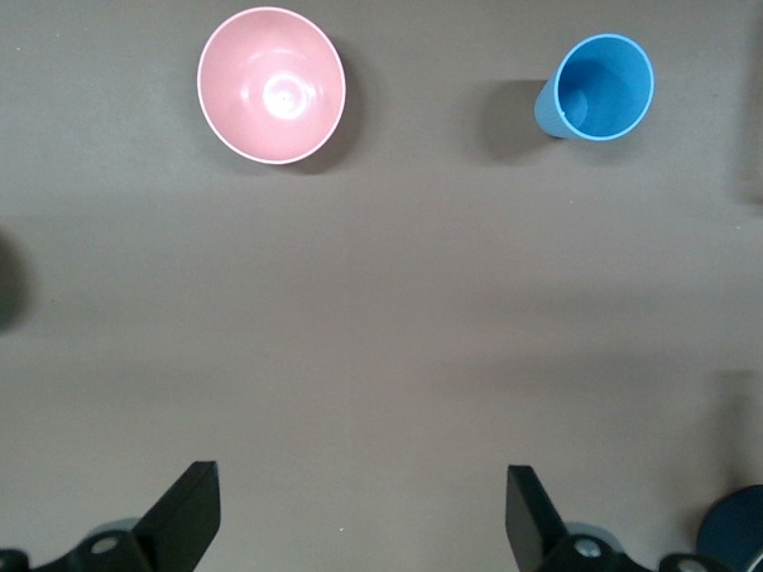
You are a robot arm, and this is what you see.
<question>Based on the wrist camera, what up or down move of the end effector aligns it with the pink bowl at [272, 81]?
1. up by 23.6 cm
2. down by 23.6 cm</question>
<answer>1</answer>
<question>How far does the arm still need to advance before the fingertips are even with the pink bowl?
1. 16.0 cm
2. 35.0 cm</question>
<answer>2</answer>
<question>From the jaws, how far left or right is the pink bowl?
1. left by 11.3 cm
2. right by 11.3 cm</question>
<answer>1</answer>
